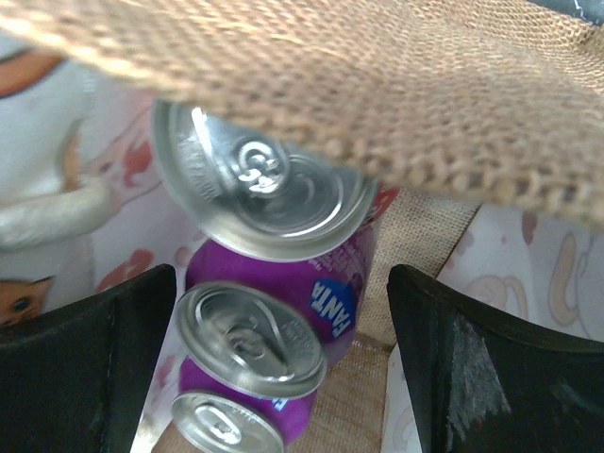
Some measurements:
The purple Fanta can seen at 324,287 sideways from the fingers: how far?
Maybe 1.4 centimetres right.
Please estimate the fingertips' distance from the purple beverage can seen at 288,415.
The purple beverage can seen at 288,415 is 6.0 centimetres away.
